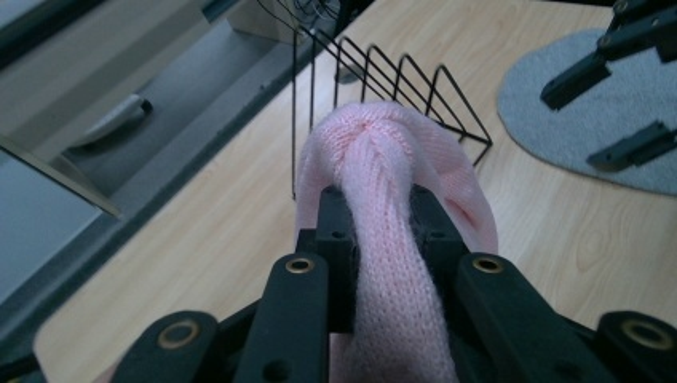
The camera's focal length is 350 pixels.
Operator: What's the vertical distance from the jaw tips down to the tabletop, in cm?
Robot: 24.1 cm
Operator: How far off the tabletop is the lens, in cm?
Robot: 33.8 cm
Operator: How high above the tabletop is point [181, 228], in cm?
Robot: 0.0 cm
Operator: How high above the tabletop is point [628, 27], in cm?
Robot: 18.0 cm
